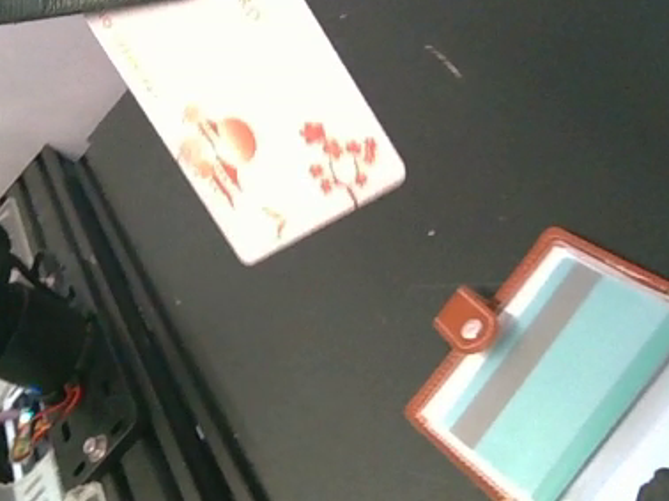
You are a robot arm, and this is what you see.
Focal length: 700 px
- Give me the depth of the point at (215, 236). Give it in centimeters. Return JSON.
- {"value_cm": 45.5}
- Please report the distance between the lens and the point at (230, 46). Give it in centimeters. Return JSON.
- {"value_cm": 16.0}
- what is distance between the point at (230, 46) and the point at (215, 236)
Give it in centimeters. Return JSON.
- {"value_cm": 30.2}
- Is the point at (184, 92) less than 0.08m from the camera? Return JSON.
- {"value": false}
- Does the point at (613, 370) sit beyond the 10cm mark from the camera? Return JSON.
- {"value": true}
